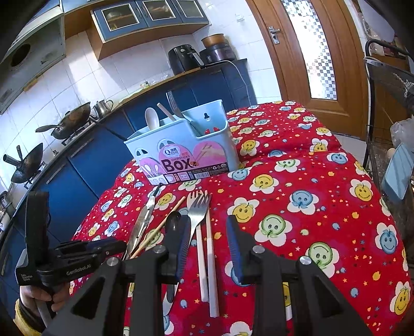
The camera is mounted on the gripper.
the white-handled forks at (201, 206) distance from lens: 207 millimetres
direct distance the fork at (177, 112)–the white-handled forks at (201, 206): 170 millimetres
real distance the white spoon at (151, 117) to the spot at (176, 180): 133 millimetres
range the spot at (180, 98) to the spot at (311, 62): 1128 millimetres
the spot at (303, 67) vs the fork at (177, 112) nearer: The fork at (177, 112)
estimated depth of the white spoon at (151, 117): 278 millimetres
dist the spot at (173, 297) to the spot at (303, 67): 1562 millimetres
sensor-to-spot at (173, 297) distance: 127 millimetres
